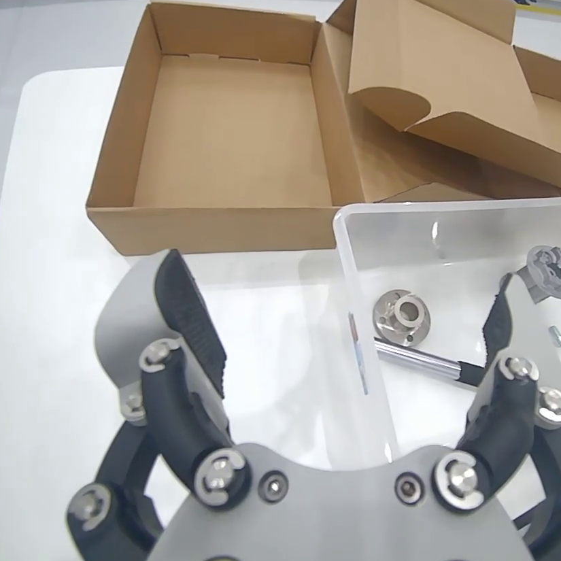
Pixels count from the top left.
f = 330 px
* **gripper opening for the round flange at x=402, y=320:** 0.056 meters
